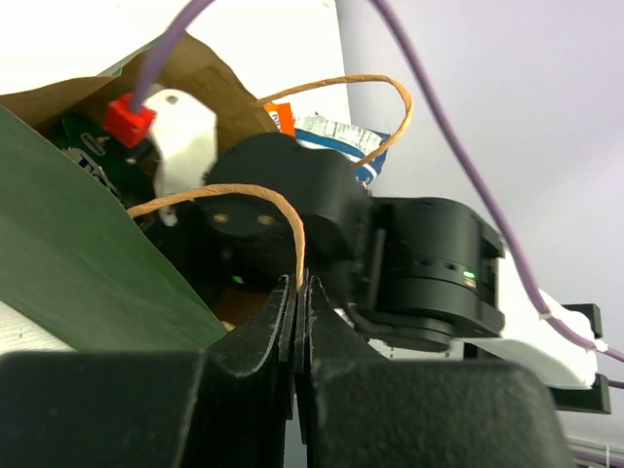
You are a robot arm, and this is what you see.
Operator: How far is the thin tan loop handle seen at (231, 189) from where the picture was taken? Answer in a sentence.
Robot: The camera's distance to the thin tan loop handle seen at (231, 189) comes out to 164 mm.
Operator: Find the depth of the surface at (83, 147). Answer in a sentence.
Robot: The surface at (83, 147) appears at a camera distance of 253 mm.
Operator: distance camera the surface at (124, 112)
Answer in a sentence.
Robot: The image puts the surface at (124, 112) at a depth of 206 mm.
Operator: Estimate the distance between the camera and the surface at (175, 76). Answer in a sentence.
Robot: The camera sees the surface at (175, 76) at a depth of 233 mm.
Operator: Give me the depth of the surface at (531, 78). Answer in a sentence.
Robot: The surface at (531, 78) has a depth from the camera of 737 mm.
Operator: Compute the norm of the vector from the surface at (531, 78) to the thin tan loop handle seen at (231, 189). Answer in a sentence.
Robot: distance from the surface at (531, 78) to the thin tan loop handle seen at (231, 189) is roughly 772 mm
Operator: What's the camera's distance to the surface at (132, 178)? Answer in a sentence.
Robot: Seen from the camera, the surface at (132, 178) lies at a depth of 265 mm.
